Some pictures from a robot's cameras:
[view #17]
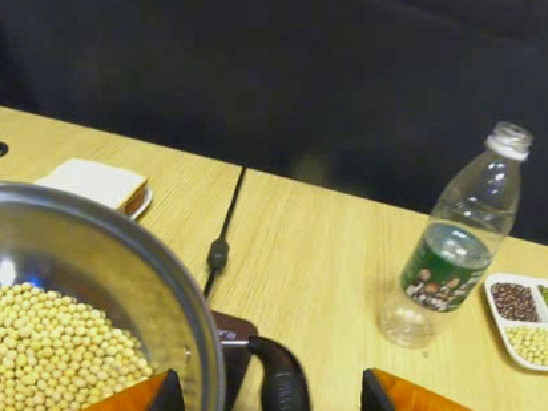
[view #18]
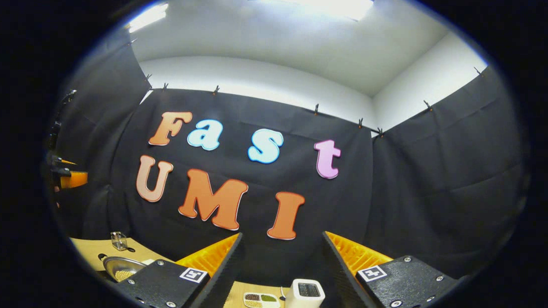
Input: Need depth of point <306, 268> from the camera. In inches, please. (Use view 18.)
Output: 26.6
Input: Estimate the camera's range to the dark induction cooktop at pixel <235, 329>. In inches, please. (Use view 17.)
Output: 12.8
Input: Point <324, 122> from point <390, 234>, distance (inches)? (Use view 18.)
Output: 40.6
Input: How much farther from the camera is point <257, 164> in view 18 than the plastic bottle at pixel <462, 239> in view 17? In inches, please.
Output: 24.8
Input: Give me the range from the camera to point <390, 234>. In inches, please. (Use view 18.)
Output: 25.2
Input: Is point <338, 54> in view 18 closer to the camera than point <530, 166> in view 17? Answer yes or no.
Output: No
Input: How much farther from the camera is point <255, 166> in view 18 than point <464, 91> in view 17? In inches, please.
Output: 14.4
